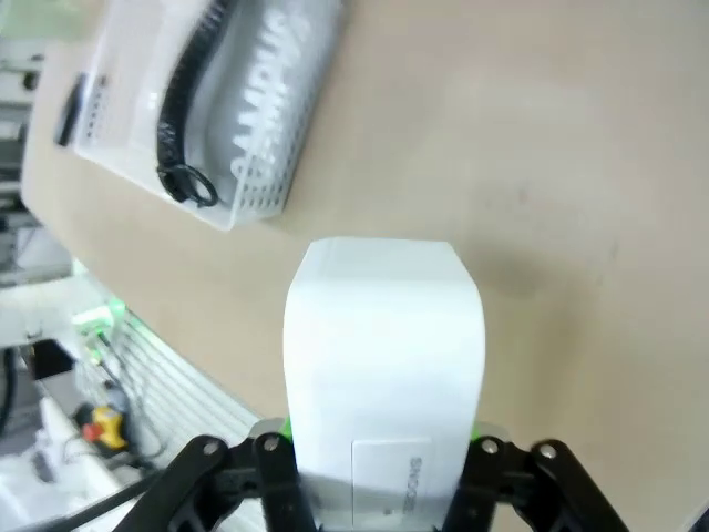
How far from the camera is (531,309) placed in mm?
266

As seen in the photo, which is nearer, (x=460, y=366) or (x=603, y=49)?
(x=460, y=366)

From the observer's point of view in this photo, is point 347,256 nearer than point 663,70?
Yes

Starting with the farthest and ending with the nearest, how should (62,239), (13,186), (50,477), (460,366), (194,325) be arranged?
(13,186)
(50,477)
(62,239)
(194,325)
(460,366)

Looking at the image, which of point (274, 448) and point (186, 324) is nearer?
point (274, 448)

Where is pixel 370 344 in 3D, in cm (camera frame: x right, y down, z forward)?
(0.3, 1.4, 7.9)

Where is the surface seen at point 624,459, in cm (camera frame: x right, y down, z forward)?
(21.2, 14.6, 24.2)

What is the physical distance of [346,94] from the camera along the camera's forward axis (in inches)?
11.88

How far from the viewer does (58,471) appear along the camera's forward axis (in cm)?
74.1

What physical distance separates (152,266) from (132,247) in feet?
0.155

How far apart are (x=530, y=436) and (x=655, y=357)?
0.373ft

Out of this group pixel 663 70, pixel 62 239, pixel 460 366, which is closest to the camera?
pixel 460 366

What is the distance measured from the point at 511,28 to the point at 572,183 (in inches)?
4.79

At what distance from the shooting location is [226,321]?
390 millimetres

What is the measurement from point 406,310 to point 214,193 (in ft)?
0.742

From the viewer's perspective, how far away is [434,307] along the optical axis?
8.2 centimetres

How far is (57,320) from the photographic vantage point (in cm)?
61.9

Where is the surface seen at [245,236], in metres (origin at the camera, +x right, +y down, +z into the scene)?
(-0.102, -0.035, 0.365)

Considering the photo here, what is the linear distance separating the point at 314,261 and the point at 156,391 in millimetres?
737

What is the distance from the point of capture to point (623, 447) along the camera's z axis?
243mm

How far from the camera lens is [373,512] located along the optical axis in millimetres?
92

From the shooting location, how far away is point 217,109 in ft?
0.930

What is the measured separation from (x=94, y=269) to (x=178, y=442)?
0.386m
